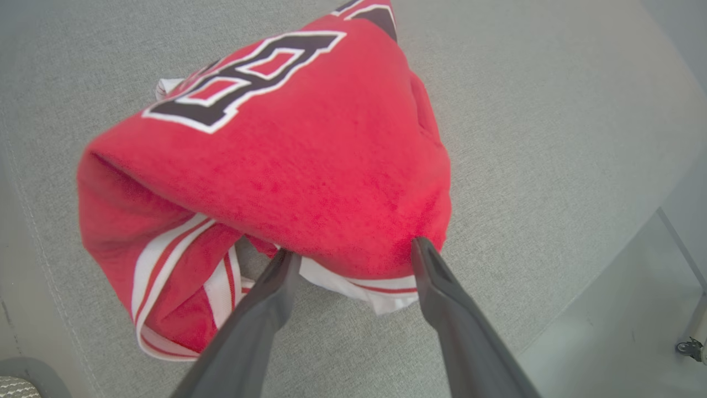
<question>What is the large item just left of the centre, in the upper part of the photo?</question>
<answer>A crumpled red fabric item with lettering</answer>
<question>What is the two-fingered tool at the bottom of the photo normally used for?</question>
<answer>It is used for grasping and moving objects.</answer>
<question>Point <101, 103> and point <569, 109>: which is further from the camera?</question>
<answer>point <569, 109></answer>
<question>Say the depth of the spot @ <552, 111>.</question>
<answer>26.5 cm</answer>
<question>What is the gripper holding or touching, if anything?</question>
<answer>A red cloth item</answer>
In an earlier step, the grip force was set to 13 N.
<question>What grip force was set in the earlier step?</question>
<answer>The grip force was set to 13 N.</answer>
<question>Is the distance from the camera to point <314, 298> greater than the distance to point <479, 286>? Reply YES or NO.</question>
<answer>NO</answer>
